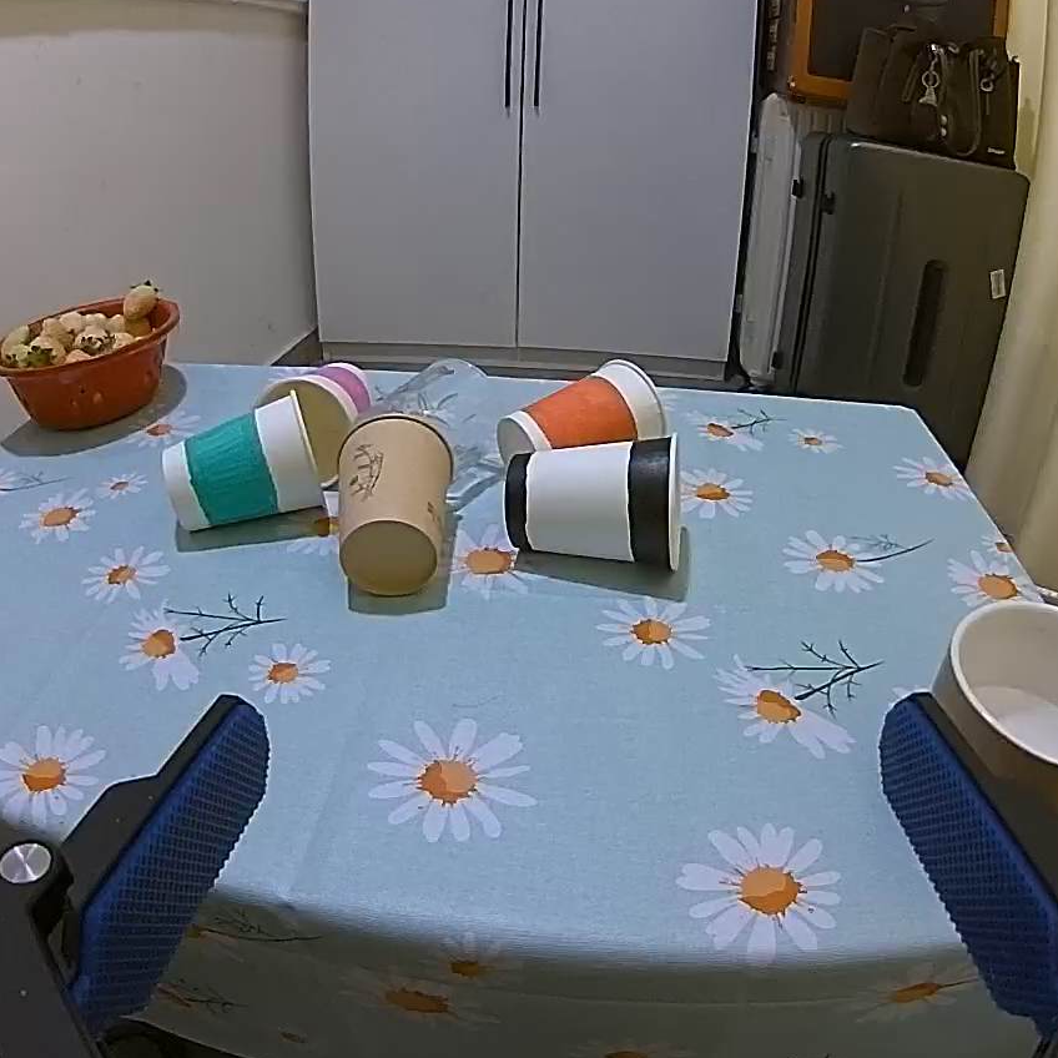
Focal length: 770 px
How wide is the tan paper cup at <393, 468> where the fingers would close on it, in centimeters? A grasp on the tan paper cup at <393, 468> requires a jaw opening of about 5.5 centimeters.
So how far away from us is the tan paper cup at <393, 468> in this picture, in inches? From the lens, the tan paper cup at <393, 468> is about 15.7 inches away.
